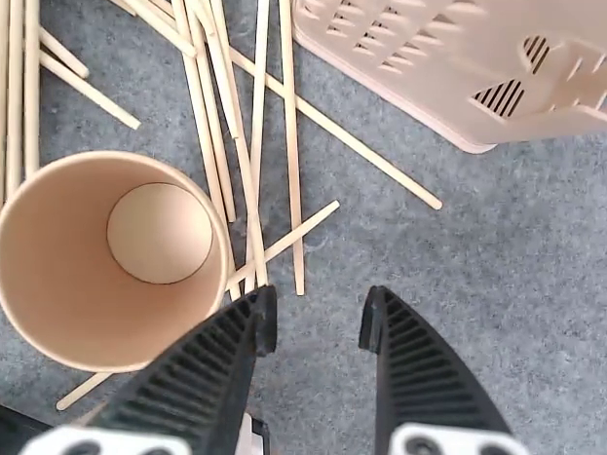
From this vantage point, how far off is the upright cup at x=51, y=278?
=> around 0.17 meters
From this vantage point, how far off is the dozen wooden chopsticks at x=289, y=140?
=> around 0.24 meters
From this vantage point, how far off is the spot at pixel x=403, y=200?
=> around 0.26 meters
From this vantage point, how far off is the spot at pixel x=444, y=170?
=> around 0.26 meters
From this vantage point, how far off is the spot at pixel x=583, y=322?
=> around 0.28 meters
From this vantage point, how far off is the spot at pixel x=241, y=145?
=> around 0.23 meters
